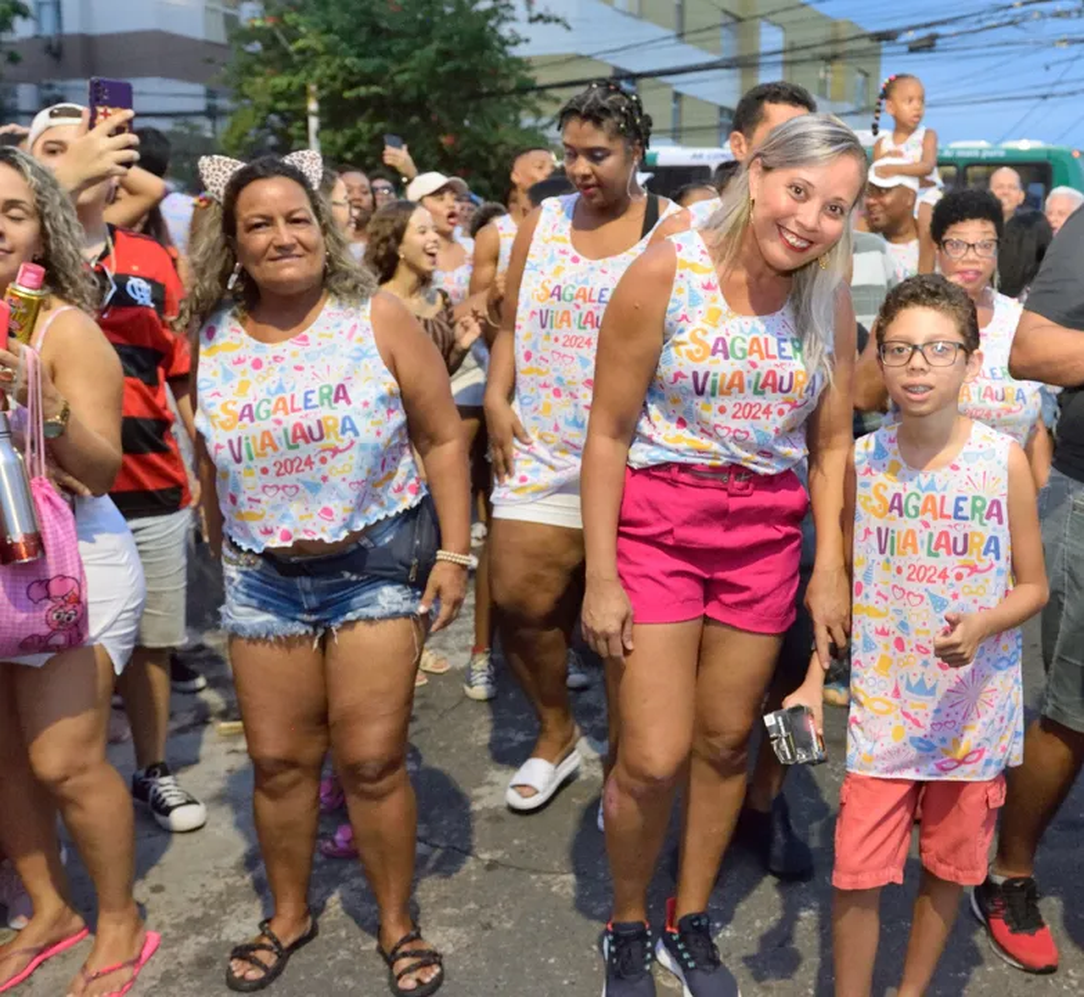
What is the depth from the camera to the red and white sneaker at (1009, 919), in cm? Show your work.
Edge pixels: (1000, 877), (1031, 973)
Real span across the view: about 25.4 cm
Span in the image = sqrt((1031 - 1000)^2 + (973 - 877)^2) = 101 px
Focal length: about 1160 px
Depth = focal length * real span / span in the image = 1160 * 25.4 / 101 = 291.7 cm
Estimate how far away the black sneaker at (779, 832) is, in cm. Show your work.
Edge pixels: (754, 809), (789, 883)
Real span across the view: about 23.4 cm
Span in the image = sqrt((789 - 754)^2 + (883 - 809)^2) = 82 px
Depth = focal length * real span / span in the image = 1160 * 23.4 / 82 = 331.0 cm
